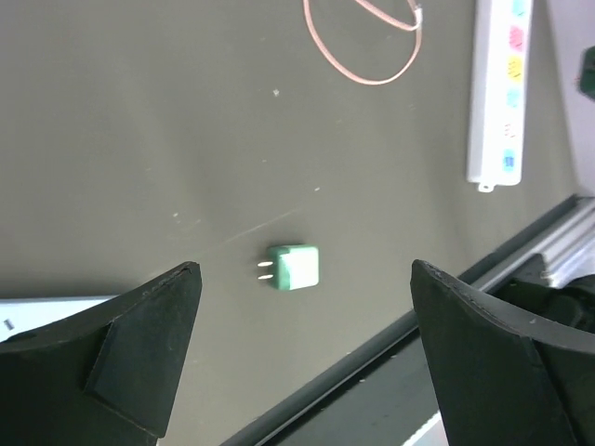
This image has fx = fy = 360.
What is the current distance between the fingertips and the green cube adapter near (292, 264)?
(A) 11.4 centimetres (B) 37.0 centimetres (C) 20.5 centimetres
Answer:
(C) 20.5 centimetres
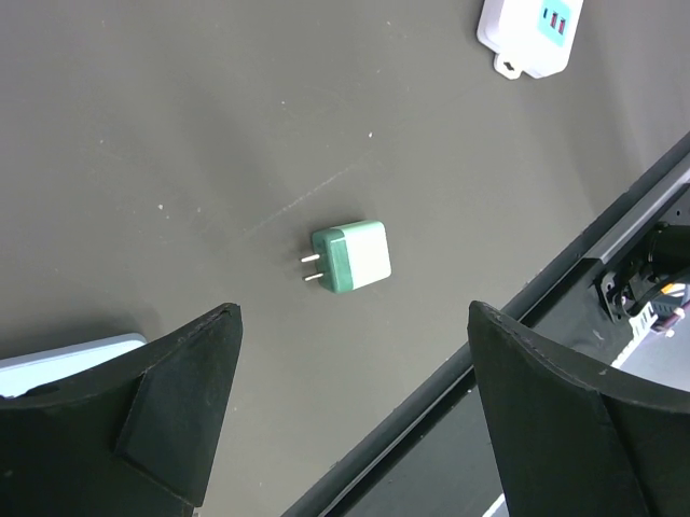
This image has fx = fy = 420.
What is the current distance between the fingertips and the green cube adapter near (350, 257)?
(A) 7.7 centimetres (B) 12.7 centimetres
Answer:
(B) 12.7 centimetres
